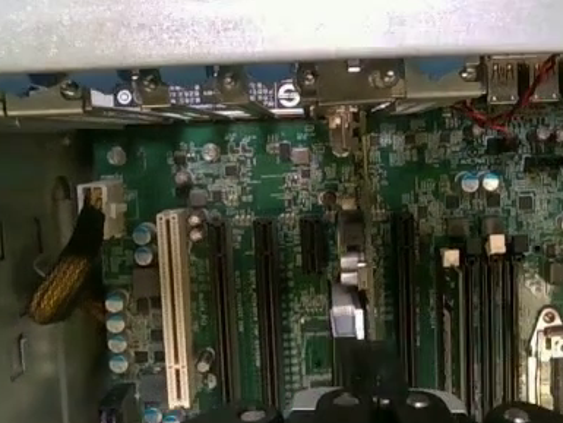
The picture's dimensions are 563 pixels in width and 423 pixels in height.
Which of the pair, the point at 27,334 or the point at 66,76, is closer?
the point at 66,76

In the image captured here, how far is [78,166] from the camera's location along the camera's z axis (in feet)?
0.85

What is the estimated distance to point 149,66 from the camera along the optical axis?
0.349 feet

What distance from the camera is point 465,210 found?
0.838 feet

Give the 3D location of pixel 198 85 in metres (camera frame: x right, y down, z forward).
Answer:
(-0.020, -0.030, 0.139)

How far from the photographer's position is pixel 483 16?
0.10 metres

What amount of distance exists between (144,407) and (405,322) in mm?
124

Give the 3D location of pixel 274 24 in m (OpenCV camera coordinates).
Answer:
(-0.001, -0.034, 0.103)

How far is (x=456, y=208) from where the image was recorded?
0.835 ft

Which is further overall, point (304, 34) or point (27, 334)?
point (27, 334)

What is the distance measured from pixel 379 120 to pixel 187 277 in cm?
11.0

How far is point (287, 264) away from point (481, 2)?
0.578ft

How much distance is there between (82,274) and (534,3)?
16.2 centimetres

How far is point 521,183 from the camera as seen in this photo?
0.828ft

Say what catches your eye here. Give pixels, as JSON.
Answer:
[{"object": "gpu", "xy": [347, 262]}]

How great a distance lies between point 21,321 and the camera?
213 mm

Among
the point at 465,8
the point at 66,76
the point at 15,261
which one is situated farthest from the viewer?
the point at 15,261

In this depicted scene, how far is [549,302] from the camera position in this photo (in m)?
0.26
